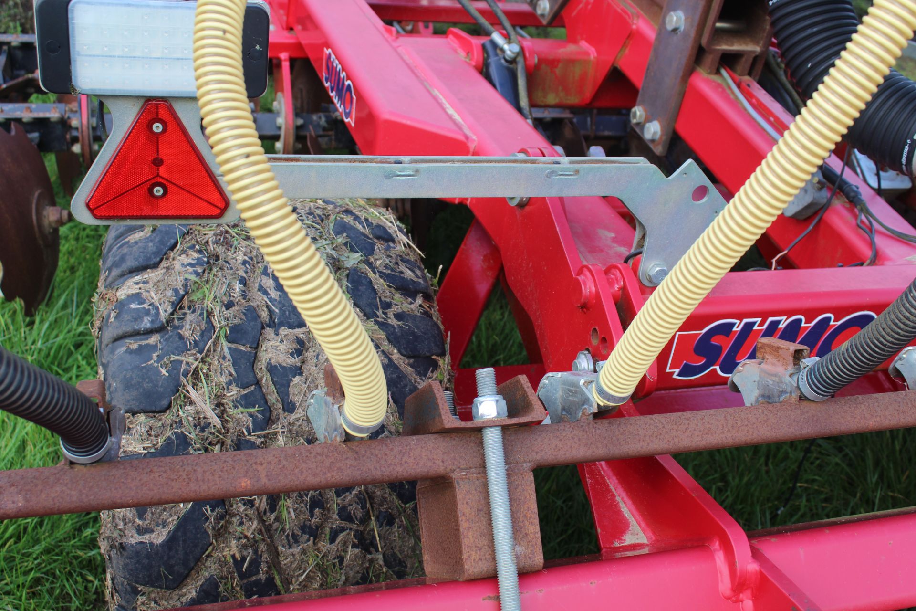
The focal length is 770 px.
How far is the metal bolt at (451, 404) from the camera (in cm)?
133.1
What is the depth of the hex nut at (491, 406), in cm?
109.1
